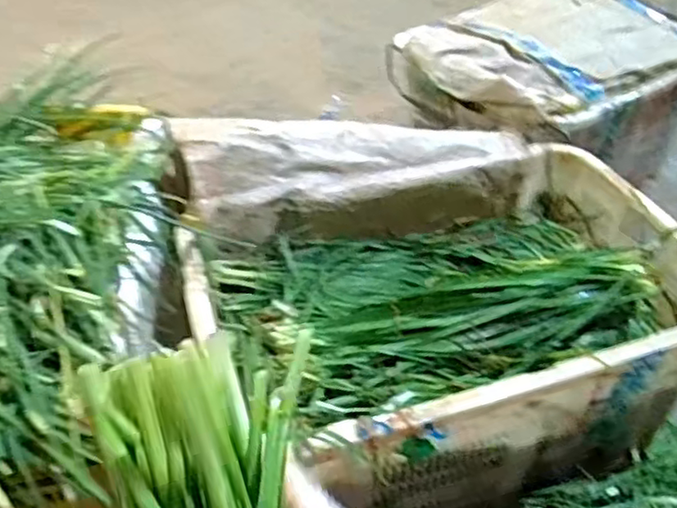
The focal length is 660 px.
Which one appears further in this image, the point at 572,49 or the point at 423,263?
the point at 572,49

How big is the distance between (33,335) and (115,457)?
0.540m

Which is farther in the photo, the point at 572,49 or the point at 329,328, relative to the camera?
the point at 572,49

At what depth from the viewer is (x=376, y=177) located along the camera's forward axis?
40.97 inches

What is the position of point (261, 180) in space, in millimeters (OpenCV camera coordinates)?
(-104, -103, 980)

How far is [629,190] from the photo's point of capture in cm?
98.5

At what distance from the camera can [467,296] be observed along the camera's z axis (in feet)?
2.871

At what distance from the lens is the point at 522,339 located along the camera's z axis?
862 millimetres

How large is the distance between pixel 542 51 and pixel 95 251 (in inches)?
35.65

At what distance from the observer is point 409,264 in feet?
3.413

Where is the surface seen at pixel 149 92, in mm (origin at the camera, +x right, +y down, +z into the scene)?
(-513, -445, 1970)

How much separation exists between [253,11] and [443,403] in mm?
1991

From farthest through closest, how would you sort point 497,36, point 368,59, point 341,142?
1. point 368,59
2. point 497,36
3. point 341,142

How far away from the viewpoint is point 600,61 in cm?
126.5

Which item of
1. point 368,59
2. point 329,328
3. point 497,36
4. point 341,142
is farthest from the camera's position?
point 368,59

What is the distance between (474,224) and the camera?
3.709 ft

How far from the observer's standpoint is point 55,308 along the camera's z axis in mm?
748

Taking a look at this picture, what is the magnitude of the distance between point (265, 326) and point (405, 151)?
354 millimetres

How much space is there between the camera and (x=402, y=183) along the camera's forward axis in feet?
3.449

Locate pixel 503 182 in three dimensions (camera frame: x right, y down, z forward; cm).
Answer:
(27.7, -11.9, 107.2)

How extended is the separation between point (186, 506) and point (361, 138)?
797 mm

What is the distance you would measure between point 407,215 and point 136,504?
89.5 centimetres

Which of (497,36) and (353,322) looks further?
(497,36)
